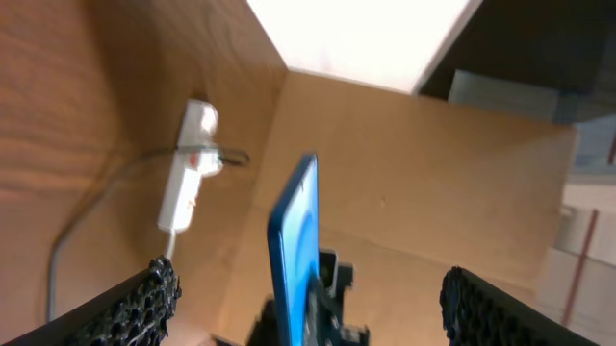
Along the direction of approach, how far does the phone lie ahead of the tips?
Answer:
Roughly 69 mm ahead of the tips.
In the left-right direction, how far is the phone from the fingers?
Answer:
From here, 8 mm to the left.
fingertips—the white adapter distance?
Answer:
I'd put it at 403 mm.
